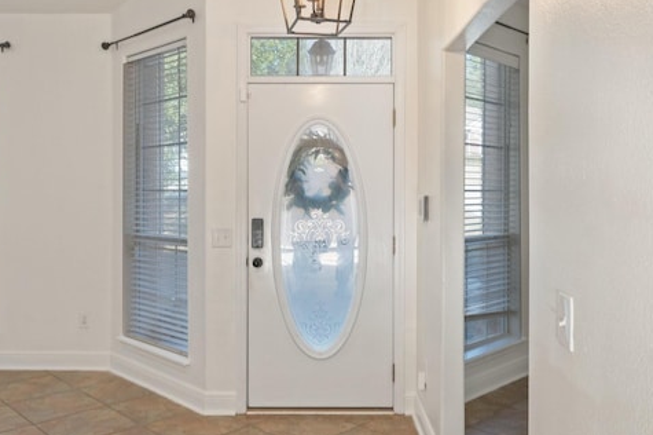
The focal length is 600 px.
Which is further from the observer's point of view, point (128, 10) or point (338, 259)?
point (128, 10)

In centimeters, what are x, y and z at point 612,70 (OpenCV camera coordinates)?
(53, -27, 112)

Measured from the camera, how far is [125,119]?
166 inches

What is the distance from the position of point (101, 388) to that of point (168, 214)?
1225 millimetres

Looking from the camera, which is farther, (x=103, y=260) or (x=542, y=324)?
(x=103, y=260)

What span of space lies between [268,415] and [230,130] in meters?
1.66

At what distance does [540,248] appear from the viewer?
5.01ft

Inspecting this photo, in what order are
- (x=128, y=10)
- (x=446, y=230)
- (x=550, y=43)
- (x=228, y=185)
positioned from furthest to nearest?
(x=128, y=10) → (x=228, y=185) → (x=446, y=230) → (x=550, y=43)

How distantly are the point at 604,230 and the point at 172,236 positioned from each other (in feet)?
10.4

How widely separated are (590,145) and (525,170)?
305 cm

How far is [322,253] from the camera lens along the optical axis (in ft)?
11.5

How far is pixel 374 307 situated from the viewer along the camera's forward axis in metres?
3.50

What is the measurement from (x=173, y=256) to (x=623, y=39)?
329cm

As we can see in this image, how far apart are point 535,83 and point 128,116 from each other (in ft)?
10.9

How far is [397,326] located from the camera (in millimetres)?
3496

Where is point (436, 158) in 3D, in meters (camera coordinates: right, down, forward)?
(0.53, -0.28, 2.88)

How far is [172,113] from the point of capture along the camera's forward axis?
153 inches

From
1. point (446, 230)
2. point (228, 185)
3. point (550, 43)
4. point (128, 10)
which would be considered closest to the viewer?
point (550, 43)

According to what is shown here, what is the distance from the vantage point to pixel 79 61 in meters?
4.30

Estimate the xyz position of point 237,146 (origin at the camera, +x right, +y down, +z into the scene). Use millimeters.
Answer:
(-520, -412, 3467)

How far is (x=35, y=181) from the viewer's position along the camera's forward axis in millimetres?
4324

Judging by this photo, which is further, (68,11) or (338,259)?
(68,11)

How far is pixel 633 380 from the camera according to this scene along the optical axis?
3.43 ft
